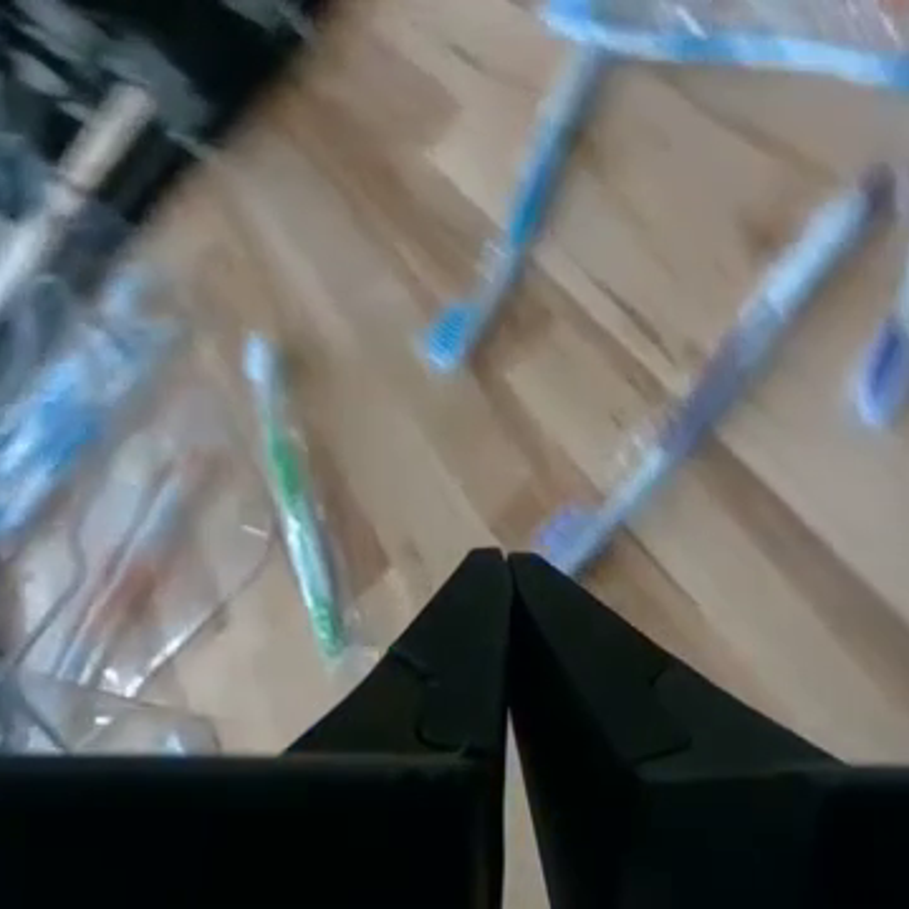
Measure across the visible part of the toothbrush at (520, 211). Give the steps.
True size ~ 16.7 cm
Endpoints: (435, 370), (605, 54)
Size in pixels = sqrt((605 - 435)**2 + (370 - 54)**2) = 359 px
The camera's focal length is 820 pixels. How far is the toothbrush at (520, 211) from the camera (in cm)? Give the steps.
Depth = focal length * true size / size in pixels = 820 * 16.7 / 359 = 38.1 cm
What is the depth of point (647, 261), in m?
0.324
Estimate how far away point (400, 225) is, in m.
0.421
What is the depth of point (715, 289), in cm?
30.1
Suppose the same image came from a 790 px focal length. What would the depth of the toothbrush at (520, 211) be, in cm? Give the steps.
Depth = focal length * true size / size in pixels = 790 * 16.7 / 359 = 36.7 cm
